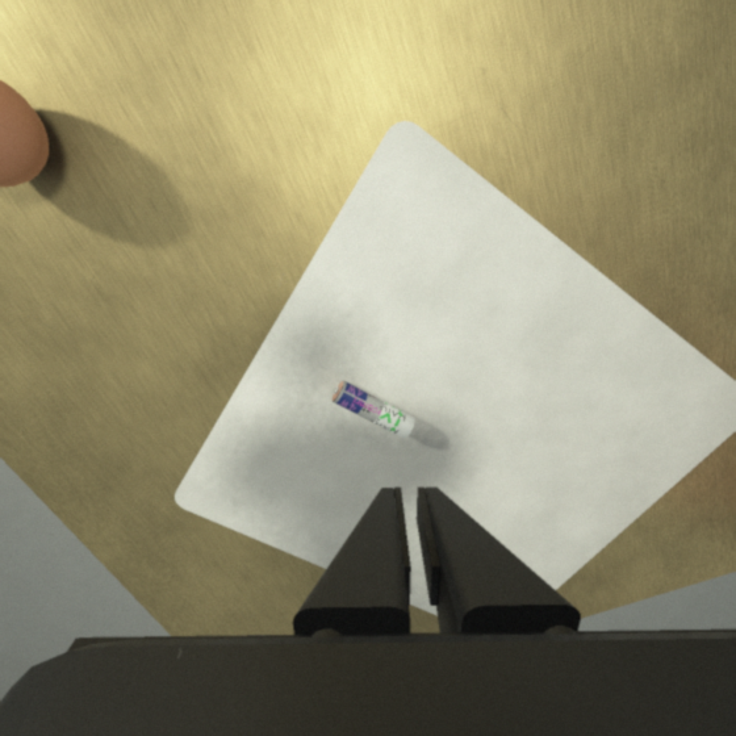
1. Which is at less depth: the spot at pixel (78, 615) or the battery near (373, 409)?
the battery near (373, 409)
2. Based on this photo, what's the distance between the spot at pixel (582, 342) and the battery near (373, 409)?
around 130 mm
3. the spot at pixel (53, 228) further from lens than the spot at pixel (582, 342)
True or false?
false
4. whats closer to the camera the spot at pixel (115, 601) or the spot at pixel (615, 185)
the spot at pixel (615, 185)
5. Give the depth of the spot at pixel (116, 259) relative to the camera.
around 202 mm
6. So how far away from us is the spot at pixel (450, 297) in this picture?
around 218 mm
